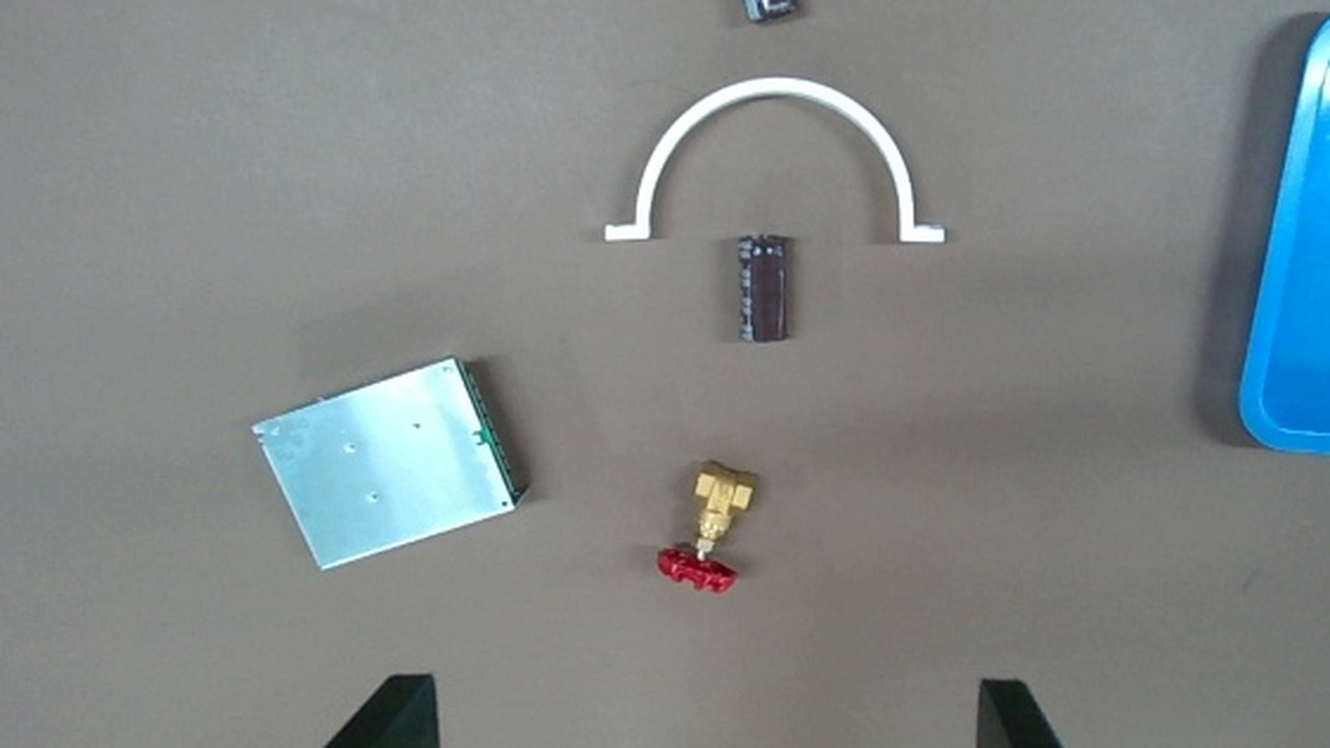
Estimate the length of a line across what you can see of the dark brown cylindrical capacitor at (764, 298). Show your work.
Physical size ≈ 6.2 cm
Edge pixels: (764, 235), (764, 342)
Size in the image = 342 - 235 = 107 px
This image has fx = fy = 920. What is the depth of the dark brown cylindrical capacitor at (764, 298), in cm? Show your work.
Depth = focal length * physical size / size in the image = 920 * 6.2 / 107 = 53.3 cm
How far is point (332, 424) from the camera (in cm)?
54.0
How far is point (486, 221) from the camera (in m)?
0.552
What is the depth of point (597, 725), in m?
0.629
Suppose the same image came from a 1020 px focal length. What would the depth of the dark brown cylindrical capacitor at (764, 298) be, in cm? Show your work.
Depth = focal length * physical size / size in the image = 1020 * 6.2 / 107 = 59.1 cm
